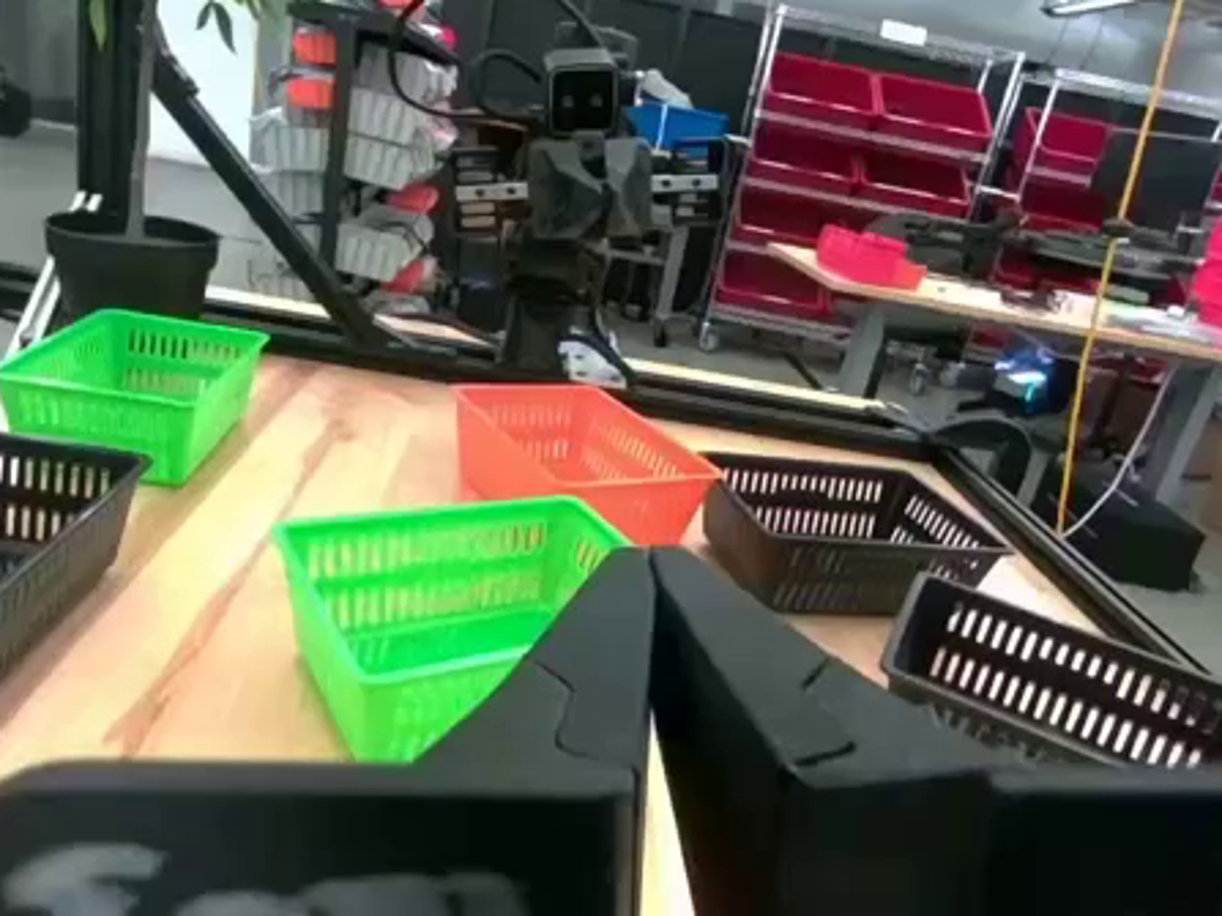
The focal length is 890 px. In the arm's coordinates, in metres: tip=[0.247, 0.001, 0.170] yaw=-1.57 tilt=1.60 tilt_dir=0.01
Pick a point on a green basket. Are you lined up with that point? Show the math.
Green basket: pixel (102, 397)
Where the gripper would land if it went straight down: below the image
Error right in the image ≈ -0.232 m
Error up in the image ≈ 0.339 m
Image right, in the arm's axes = (cos(yaw), sin(yaw)) = (cos(-1.57), sin(-1.57)) = (0.001, -1.000)
Image up, in the arm's axes = (-sin(yaw), cos(yaw)) = (1.000, 0.001)
Move = error right * image right + error up * image up = -0.232 * (0.001, -1.000) + 0.339 * (1.000, 0.001) = (0.339, 0.232) m
New position = tip + move = (0.247, 0.001) + (0.339, 0.232) = (0.586, 0.233) m
Length of the move = sqrt(0.339^2 + 0.232^2) = 0.411 m
Lined up (within 0.02 m)? 0.411 >= 0.02, so no
